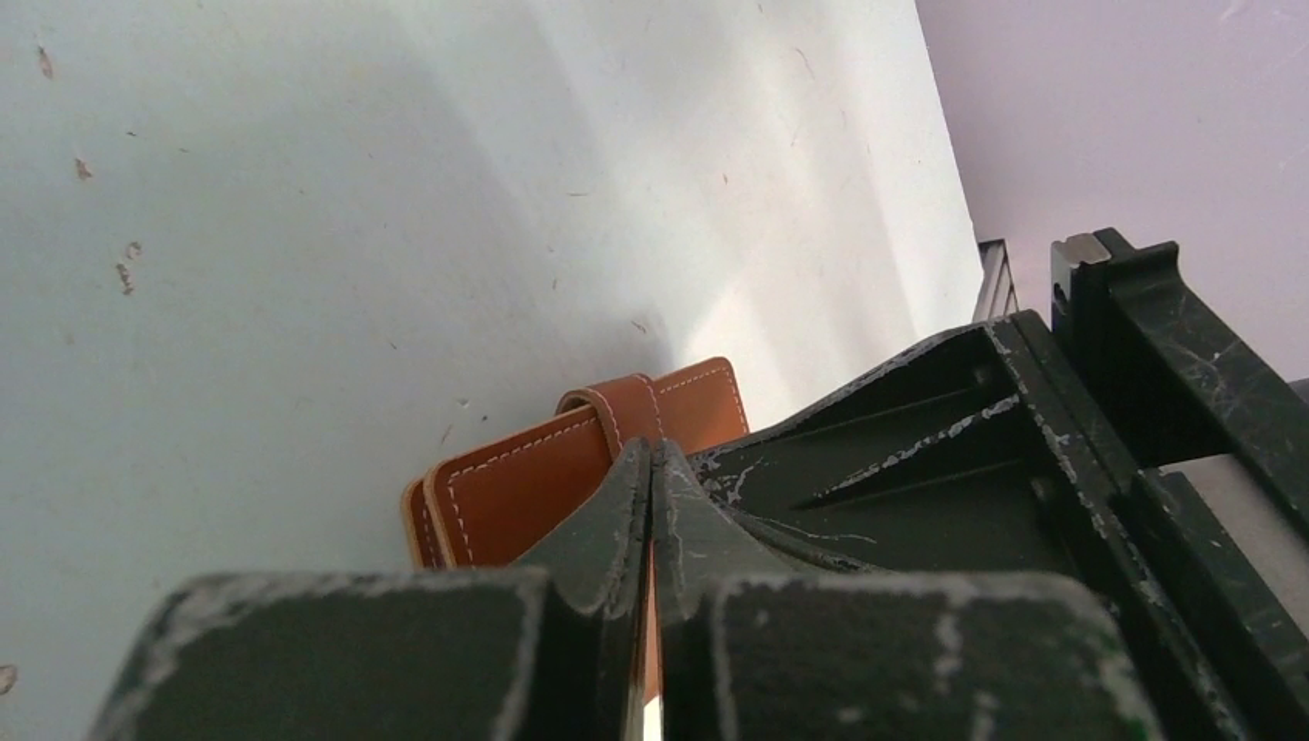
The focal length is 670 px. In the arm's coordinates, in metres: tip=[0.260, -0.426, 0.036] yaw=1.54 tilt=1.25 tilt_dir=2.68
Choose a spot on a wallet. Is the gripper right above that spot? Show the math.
Wallet: at (488, 502)
Going straight down, the gripper lands at: (651, 451)
Error right in the picture ≈ -0.036 m
Error up in the picture ≈ -0.010 m
Picture right, in the arm's axes = (cos(yaw), sin(yaw)) = (cos(1.54), sin(1.54)) = (0.031, 1.000)
Picture up, in the arm's axes = (-sin(yaw), cos(yaw)) = (-1.000, 0.031)
Move = error right * picture right + error up * picture up = -0.036 * (0.031, 1.000) + (-0.010) * (-1.000, 0.031) = (0.009, -0.036) m
Target = tip + move = (0.260, -0.426) + (0.009, -0.036) = (0.269, -0.462) m
Distance to move = sqrt(0.009^2 + (-0.036)^2) = 0.037 m
Lined up (within 0.02 m)? 0.037 >= 0.02, so no
